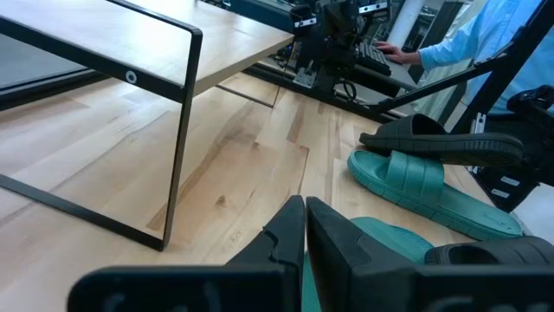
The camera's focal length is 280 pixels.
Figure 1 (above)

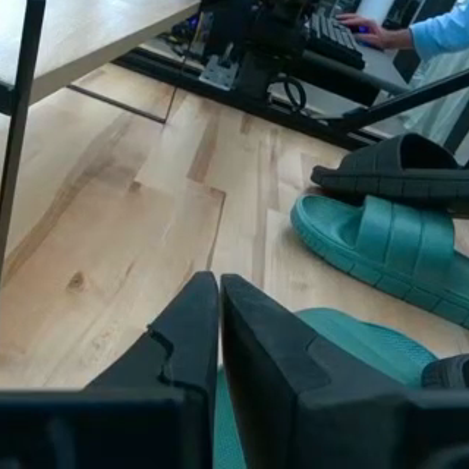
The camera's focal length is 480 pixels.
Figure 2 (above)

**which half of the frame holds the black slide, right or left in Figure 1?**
Right.

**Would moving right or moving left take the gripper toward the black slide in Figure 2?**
Right.

